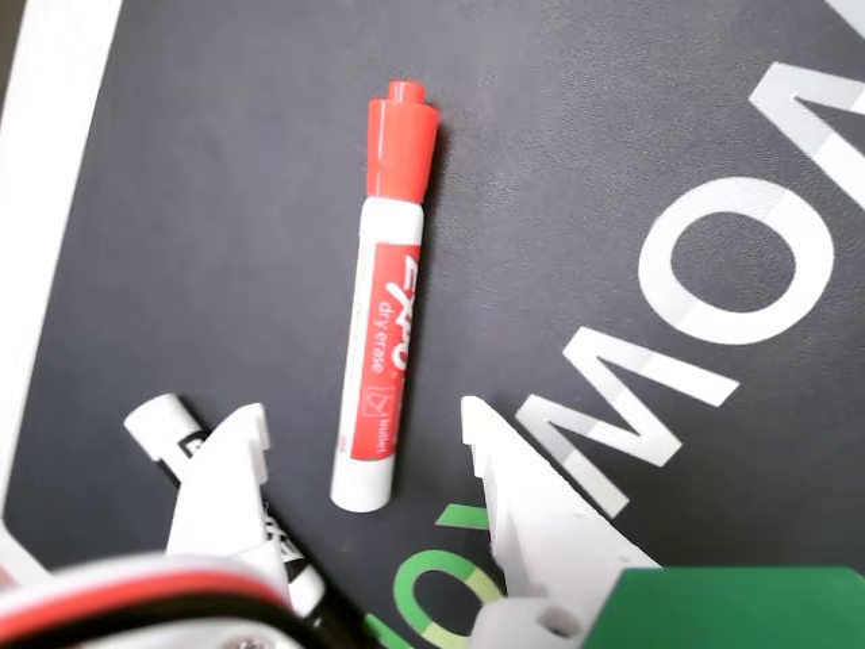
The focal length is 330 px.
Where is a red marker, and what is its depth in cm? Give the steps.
Pixel: (381, 340)
Opposite edges: (362, 511), (406, 82)
Apparent size = √((406 - 362)² + (511 - 82)²) = 431 px
Real size ≈ 15.7 cm
Distance = focal length × real size / apparent size = 330 × 15.7 / 431 = 12.0 cm
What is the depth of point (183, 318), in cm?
16.7
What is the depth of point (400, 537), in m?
0.149
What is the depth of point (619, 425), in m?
0.112
